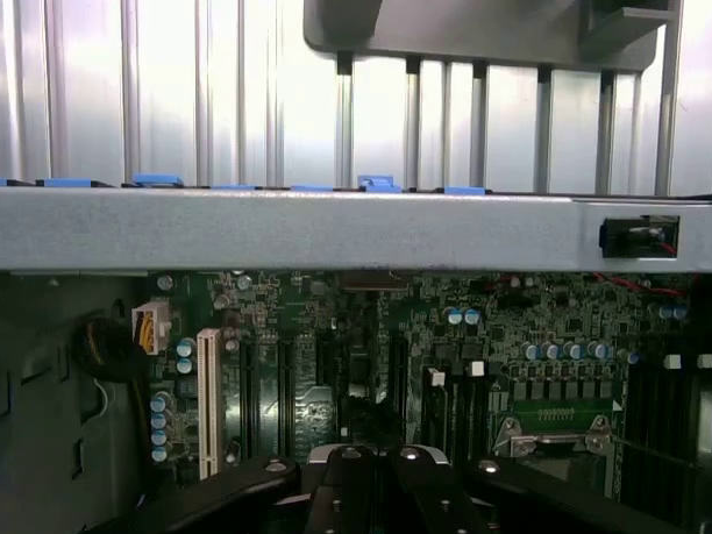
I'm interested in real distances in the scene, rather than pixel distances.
Query: How much distance lies between point [434, 147] and point [136, 197], point to point? Roughly is fine. Reply in plain English.
Result: Somewhere around 207 mm.
Query: From where this photo was taken, how far away is point [307, 162]? Roughly is fine. Reply in plain English.
Result: Somewhere near 263 mm.
Query: depth check: point [691, 485] vs point [141, 424], which is farther
Reply in plain English.
Result: Point [691, 485], I'd say.
Query: Give the 3D distance separating point [691, 485] and point [141, 424]. Roughly is fine. Reply in plain English.
Result: Somewhere around 325 mm.
Query: Can you tell how far point [136, 197] is from the camera? Roughly is fine. Reply in plain English.
Result: 93 mm from the camera.
Query: From point [109, 427], how far is point [307, 162]? Roughly is fine. Reply in plain English.
Result: roughly 171 mm
